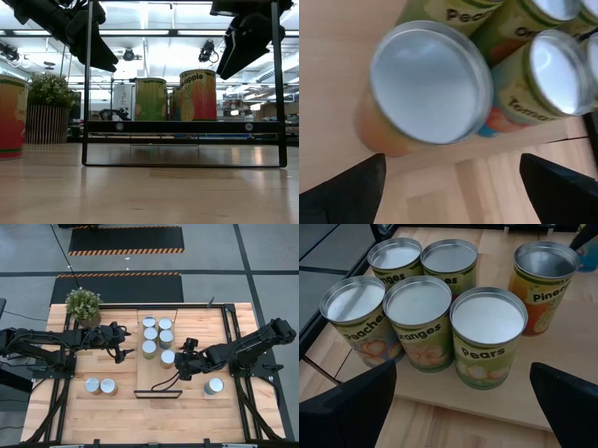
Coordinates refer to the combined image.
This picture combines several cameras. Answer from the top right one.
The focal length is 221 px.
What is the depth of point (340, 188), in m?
0.069
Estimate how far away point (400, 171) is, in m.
0.192
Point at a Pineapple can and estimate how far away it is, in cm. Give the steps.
Pixel: (426, 88)
Endpoints: (369, 77), (489, 109)
Size in pixels = √((489 − 369)² + (109 − 77)²) = 124 px
Physical size ≈ 6.5 cm
Distance from the camera = focal length × physical size ÷ size in pixels = 221 × 6.5 ÷ 124 = 11.6 cm
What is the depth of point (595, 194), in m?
0.065
